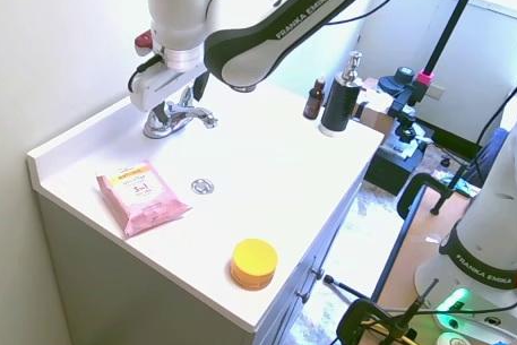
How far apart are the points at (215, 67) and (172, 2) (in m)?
0.103
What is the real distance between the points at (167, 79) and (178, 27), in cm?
12.8
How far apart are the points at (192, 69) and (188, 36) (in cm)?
12.1
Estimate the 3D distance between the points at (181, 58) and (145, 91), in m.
0.081
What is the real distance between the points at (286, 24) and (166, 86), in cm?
27.7
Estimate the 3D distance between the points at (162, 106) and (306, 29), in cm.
33.8
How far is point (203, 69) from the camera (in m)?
0.803
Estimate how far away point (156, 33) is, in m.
0.670
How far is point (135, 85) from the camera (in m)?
0.711
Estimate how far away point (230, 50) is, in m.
0.574
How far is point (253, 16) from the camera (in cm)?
59.2
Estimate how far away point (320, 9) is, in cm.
53.4
